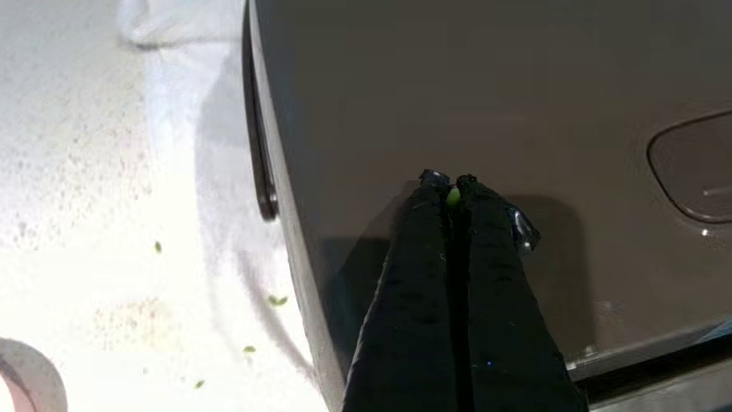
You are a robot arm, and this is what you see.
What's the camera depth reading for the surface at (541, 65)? 8.0 in
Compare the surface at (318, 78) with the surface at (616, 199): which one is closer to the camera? The surface at (616, 199)
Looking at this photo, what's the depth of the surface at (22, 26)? 19.0 in
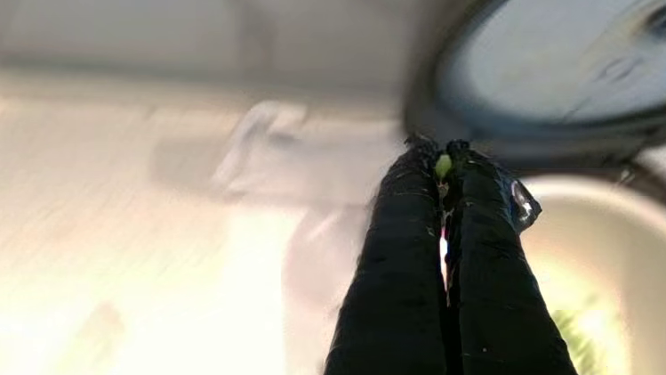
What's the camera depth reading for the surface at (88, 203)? 22.2 in
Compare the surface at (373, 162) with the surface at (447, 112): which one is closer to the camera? The surface at (447, 112)
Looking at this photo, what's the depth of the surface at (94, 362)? 18.8 in
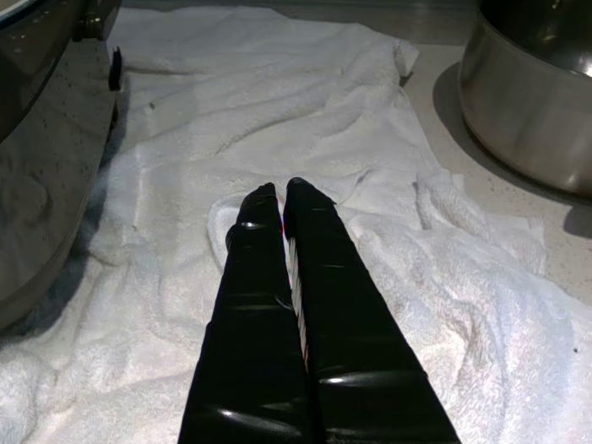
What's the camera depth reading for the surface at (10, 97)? 9.5 in
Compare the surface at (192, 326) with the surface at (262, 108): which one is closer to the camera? The surface at (192, 326)
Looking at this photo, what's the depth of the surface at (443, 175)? 16.8 in
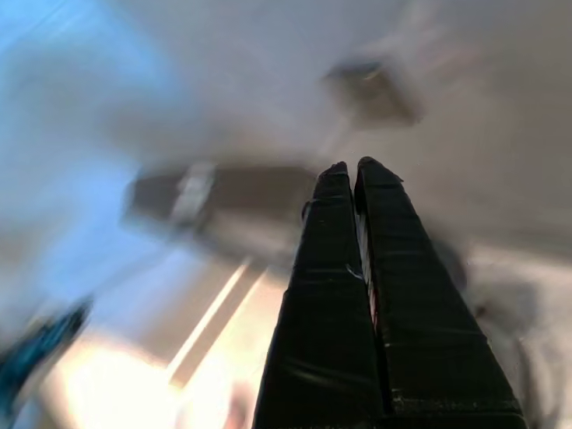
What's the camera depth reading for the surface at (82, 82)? 31.5 in
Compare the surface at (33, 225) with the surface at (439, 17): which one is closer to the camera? The surface at (439, 17)
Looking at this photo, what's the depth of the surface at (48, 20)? 30.1 in
